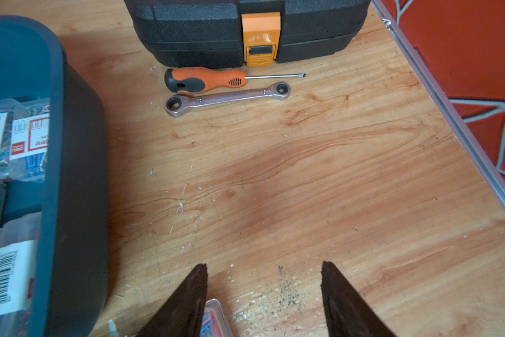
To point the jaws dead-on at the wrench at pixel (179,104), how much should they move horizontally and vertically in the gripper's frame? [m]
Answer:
left: 0.095 meters; up: 0.052 meters
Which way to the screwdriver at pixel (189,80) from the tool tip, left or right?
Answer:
left
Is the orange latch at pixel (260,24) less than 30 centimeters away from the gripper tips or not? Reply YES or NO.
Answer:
YES
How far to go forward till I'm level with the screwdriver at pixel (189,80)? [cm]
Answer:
15.0 centimeters
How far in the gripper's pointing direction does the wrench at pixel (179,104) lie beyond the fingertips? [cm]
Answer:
14.9 centimeters
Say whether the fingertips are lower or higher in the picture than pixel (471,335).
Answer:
higher
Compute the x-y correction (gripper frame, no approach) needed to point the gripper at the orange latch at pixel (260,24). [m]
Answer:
left: 0.006 meters; up: 0.120 meters
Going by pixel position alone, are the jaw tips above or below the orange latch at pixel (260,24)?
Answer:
below
